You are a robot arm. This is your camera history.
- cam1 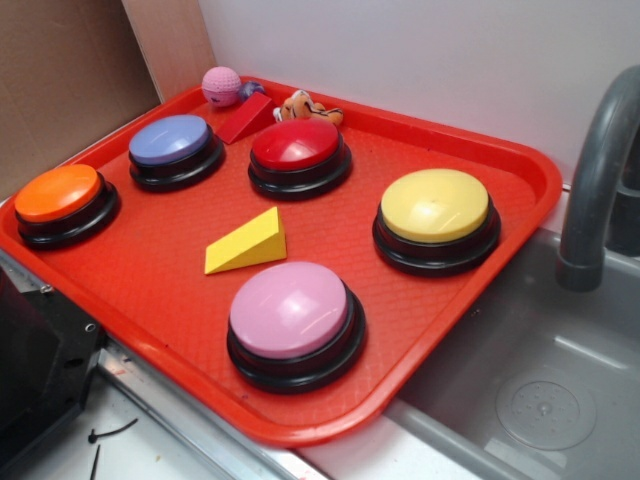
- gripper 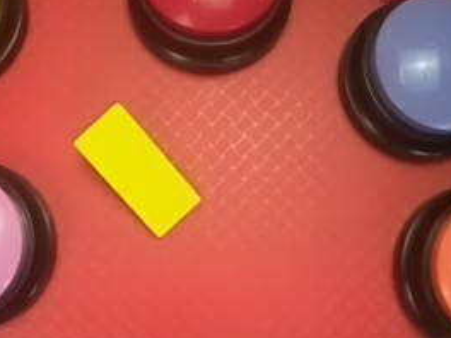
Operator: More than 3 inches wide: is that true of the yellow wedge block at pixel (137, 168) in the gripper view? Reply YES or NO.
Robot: NO
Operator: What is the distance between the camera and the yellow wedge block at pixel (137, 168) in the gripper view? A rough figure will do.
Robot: 11 inches
